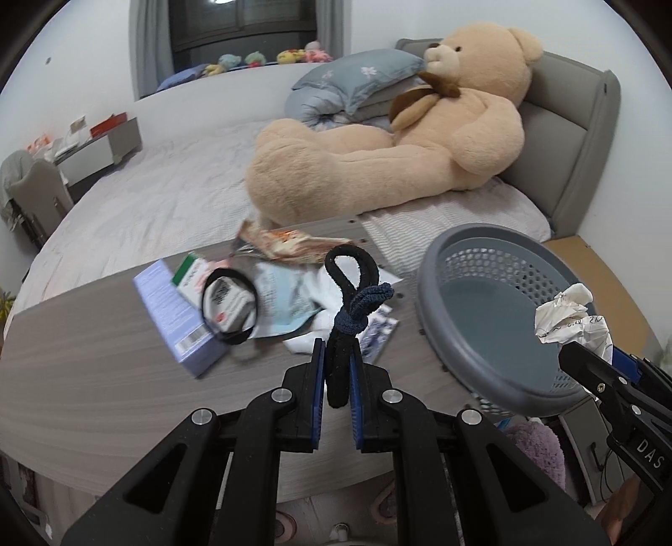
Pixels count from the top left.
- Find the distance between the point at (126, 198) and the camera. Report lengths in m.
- 0.692 metres
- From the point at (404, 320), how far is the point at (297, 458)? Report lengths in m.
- 0.159 metres
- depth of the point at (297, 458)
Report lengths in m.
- 0.156 metres
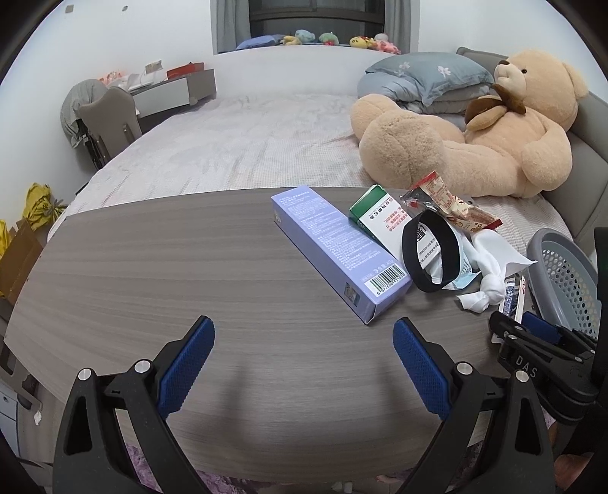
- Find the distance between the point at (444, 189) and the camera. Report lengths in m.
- 0.190 metres
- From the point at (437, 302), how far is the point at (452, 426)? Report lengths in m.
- 0.161 metres
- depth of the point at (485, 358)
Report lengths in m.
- 0.140 metres
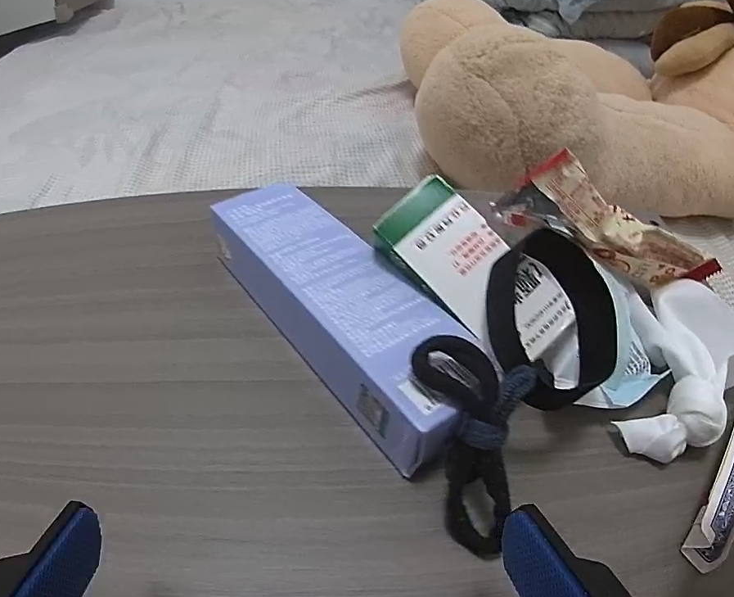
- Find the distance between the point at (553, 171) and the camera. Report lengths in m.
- 0.211 metres
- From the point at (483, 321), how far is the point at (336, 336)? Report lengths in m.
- 0.053 metres
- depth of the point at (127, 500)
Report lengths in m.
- 0.151 metres
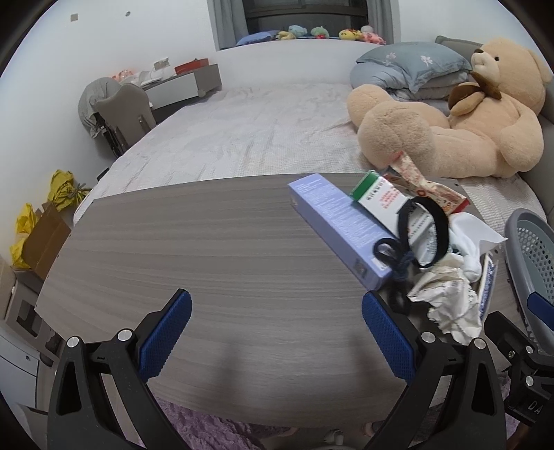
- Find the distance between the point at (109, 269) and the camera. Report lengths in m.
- 0.225 metres
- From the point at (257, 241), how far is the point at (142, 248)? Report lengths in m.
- 0.162 metres
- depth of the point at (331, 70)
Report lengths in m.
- 1.248 metres
